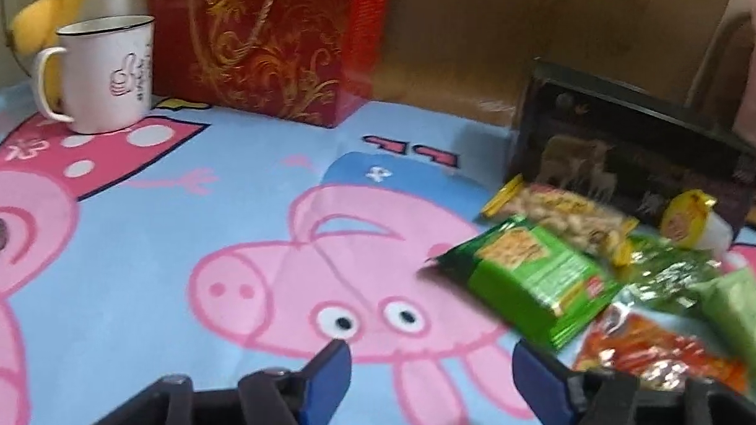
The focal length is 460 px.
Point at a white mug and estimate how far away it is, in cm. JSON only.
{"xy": [109, 52], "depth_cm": 25.9}
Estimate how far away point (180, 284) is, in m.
0.187
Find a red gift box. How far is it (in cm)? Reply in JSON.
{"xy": [273, 30], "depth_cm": 33.1}
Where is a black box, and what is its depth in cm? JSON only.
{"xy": [600, 139], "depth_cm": 30.5}
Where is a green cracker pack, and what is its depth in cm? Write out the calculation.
Pixel: (518, 267)
Opposite edges: (480, 236), (588, 323)
Apparent size = sqrt((588 - 480)^2 + (323 - 236)^2) = 139 px
Real size: about 6.9 cm
Distance = focal length * real size / apparent size = 460 * 6.9 / 139 = 22.8 cm
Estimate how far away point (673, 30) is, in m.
0.418
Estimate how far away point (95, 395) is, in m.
0.131
